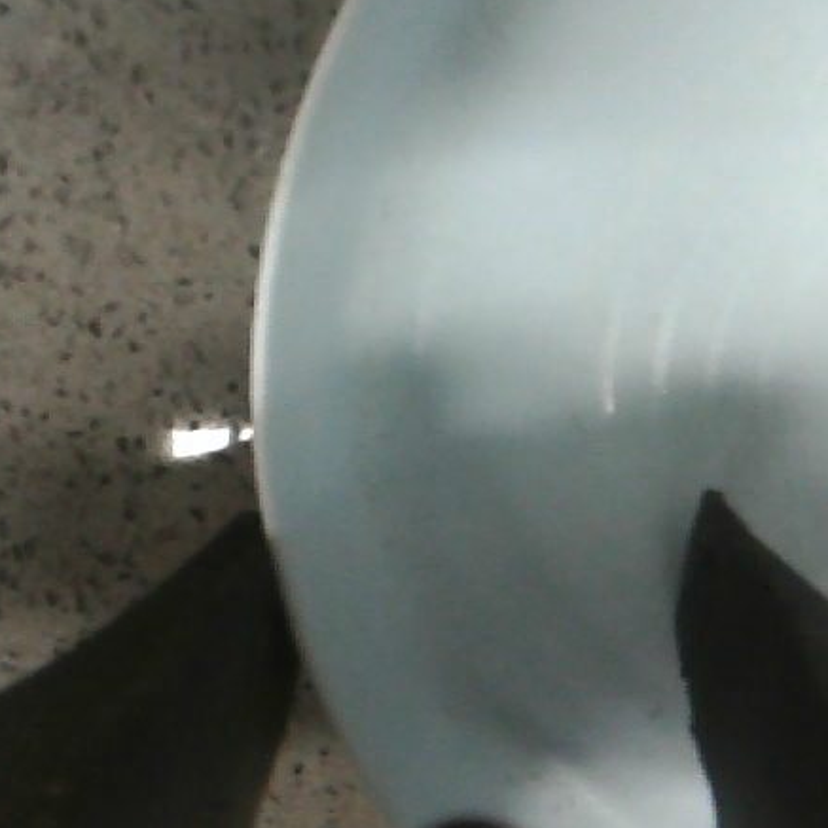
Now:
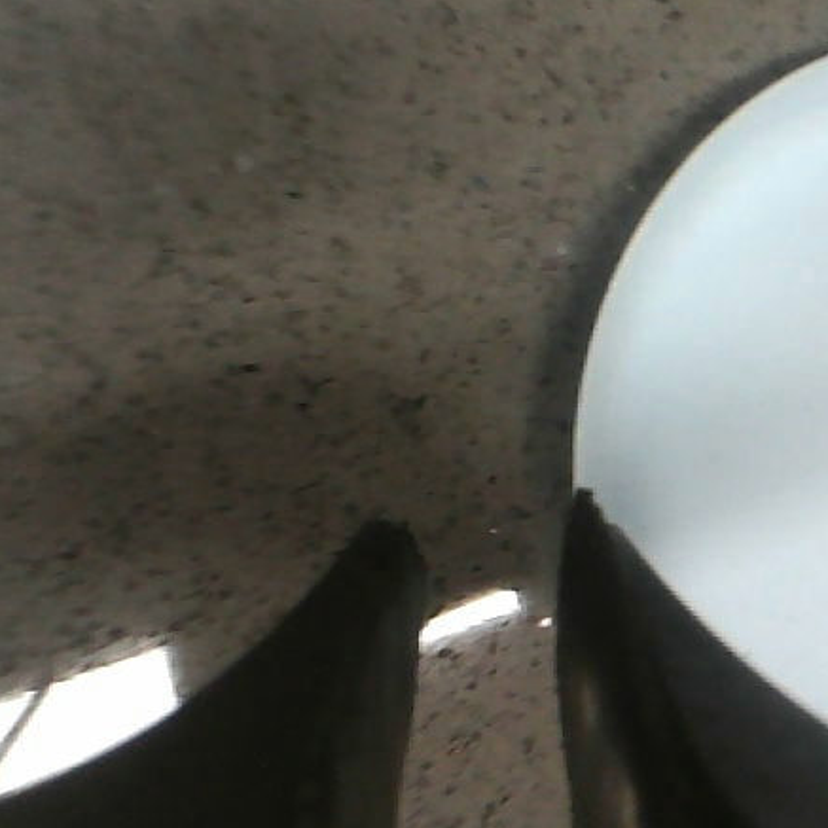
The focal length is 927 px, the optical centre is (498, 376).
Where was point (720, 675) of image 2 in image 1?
on the gripper
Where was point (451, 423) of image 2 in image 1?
out of view
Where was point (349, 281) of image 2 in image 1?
out of view
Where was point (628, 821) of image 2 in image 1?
on the gripper
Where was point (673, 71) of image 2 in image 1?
out of view
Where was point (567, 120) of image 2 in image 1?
out of view
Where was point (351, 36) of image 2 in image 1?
out of view
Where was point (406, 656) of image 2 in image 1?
on the gripper
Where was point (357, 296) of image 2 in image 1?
out of view
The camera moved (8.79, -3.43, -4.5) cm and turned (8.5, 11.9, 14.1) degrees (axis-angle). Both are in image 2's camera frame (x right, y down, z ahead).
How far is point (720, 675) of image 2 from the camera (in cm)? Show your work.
In image 1: it moves with the camera, so can't triangulate
Depth ≈ 8.6 cm
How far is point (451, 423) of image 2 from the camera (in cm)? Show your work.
In image 1: out of view, so can't triangulate
Depth ≈ 18.6 cm
